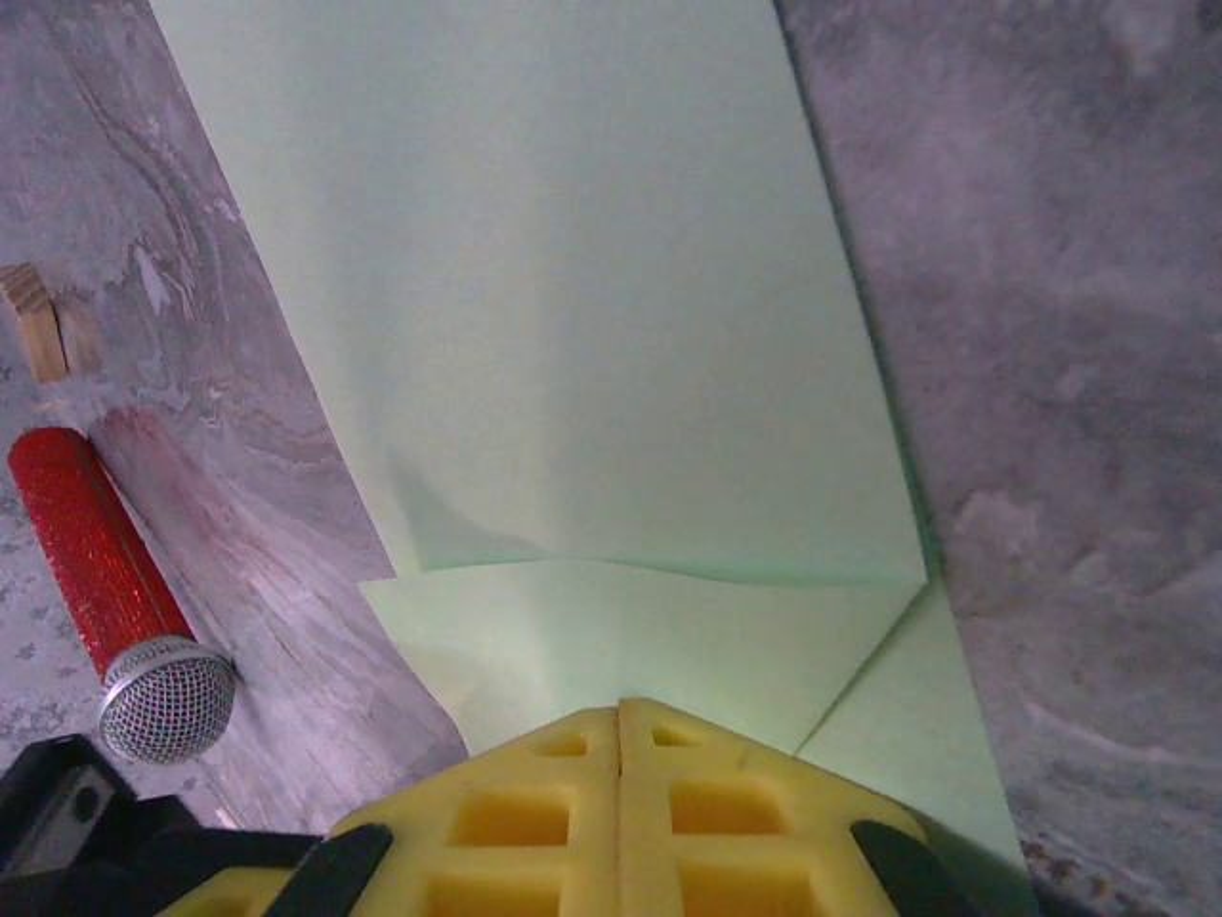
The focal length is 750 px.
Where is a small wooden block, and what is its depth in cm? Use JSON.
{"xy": [29, 318], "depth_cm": 34.5}
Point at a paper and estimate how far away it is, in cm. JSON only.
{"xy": [575, 287], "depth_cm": 7.5}
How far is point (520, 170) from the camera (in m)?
0.075
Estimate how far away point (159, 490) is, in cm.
30.3
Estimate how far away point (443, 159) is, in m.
0.084
